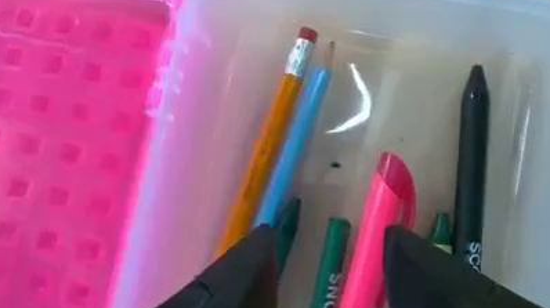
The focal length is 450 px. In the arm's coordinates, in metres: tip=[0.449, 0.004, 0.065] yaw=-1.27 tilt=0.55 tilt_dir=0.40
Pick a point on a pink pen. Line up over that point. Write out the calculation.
Pink pen: pixel (365, 270)
Spot straight below the gripper: (334, 253)
Offset right in the picture ≈ 0.011 m
Offset up in the picture ≈ -0.006 m
Picture right, in the arm's axes = (cos(yaw), sin(yaw)) = (cos(-1.27), sin(-1.27)) = (0.296, -0.955)
Picture up, in the arm's axes = (-sin(yaw), cos(yaw)) = (0.955, 0.296)
Move = offset right * picture right + offset up * picture up = 0.011 * (0.296, -0.955) + (-0.006) * (0.955, 0.296) = (-0.002, -0.012) m
Goal = tip + move = (0.449, 0.004) + (-0.002, -0.012) = (0.447, -0.008) m
Length of the move = sqrt((-0.002)^2 + (-0.012)^2) = 0.012 m
Lined up already (within 0.02 m)? 0.012 < 0.02, so yes
